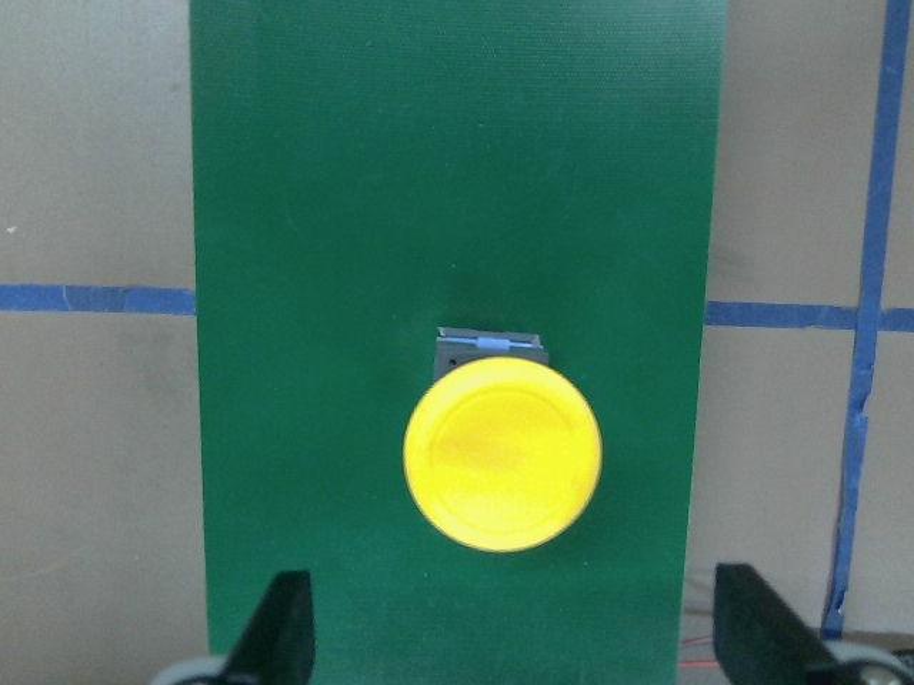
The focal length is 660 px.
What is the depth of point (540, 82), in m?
0.187
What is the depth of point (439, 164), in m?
0.188
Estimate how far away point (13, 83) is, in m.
0.247
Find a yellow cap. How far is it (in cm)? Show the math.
Pixel: (500, 454)
Endpoints: (403, 454), (601, 454)
Size in pixels = 601 - 403 = 198 px
Physical size ≈ 4.7 cm
Distance from the camera = focal length · physical size / size in pixels = 660 · 4.7 / 198 = 15.7 cm
